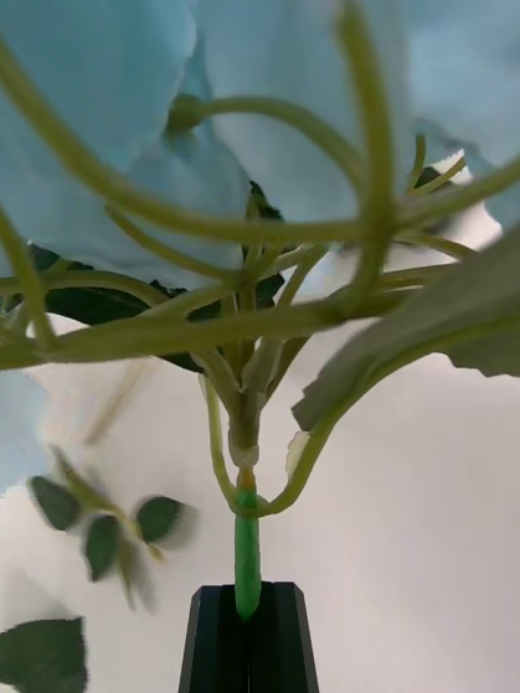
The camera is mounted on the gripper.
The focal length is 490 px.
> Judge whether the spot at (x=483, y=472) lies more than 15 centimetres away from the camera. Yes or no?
Yes
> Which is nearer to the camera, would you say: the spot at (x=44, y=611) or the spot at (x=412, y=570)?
spot at (x=412, y=570)
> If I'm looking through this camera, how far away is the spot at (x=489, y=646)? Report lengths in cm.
23.0
